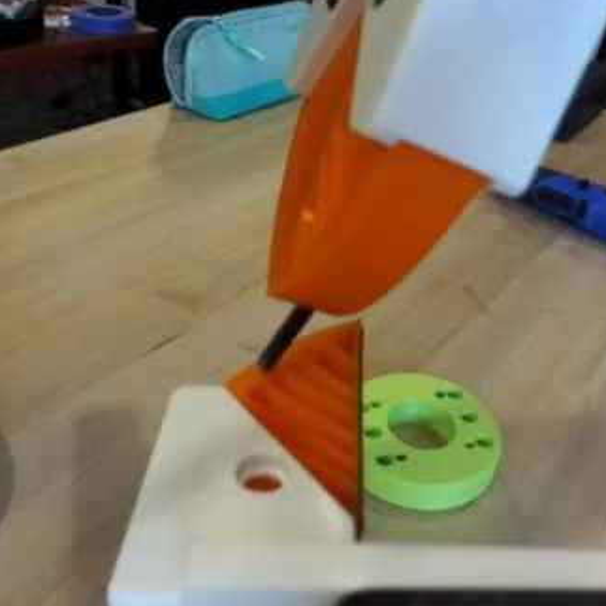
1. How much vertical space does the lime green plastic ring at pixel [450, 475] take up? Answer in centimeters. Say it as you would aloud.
two centimetres
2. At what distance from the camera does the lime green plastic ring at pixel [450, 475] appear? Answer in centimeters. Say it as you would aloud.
thirty-five centimetres
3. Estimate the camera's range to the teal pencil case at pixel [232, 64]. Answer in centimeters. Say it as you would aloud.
seventy-five centimetres
